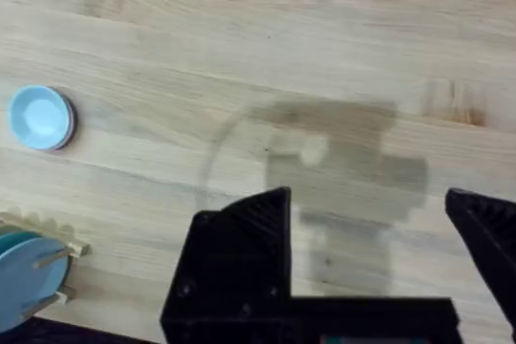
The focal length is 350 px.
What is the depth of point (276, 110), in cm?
43.4
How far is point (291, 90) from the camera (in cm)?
43.1
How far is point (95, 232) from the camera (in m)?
0.47
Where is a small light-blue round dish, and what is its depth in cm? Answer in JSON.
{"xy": [41, 118], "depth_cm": 45.3}
